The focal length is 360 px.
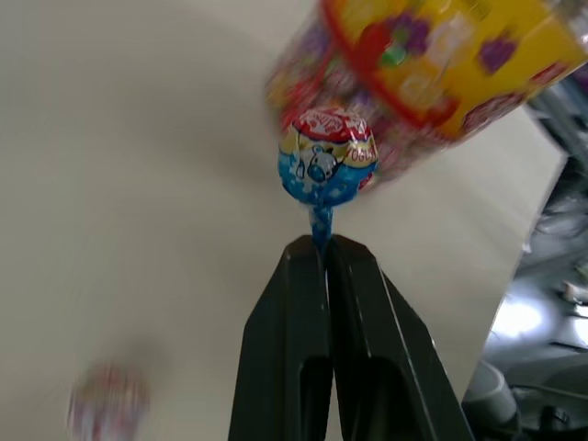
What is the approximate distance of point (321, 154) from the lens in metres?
0.092

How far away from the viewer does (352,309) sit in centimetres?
6.8

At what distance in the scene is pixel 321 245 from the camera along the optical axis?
9.8 centimetres

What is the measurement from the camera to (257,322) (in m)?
0.067

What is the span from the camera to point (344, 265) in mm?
82

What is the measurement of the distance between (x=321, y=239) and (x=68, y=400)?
0.357 ft

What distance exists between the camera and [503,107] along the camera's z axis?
18.6 cm

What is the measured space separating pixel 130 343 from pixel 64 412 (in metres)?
0.030

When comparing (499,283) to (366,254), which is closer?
(366,254)

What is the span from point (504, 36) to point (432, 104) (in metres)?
0.043

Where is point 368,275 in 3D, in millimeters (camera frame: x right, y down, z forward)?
(16, 11, 78)

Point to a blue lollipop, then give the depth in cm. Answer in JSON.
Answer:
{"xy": [328, 156], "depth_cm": 9.2}

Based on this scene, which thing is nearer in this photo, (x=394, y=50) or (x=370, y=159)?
(x=370, y=159)

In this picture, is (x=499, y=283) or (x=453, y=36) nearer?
(x=453, y=36)

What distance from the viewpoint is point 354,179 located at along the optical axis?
0.303 ft

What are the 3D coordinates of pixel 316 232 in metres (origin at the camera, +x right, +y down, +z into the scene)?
(0.006, 0.003, 0.099)

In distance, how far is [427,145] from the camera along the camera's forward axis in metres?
0.217

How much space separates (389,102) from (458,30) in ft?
0.155
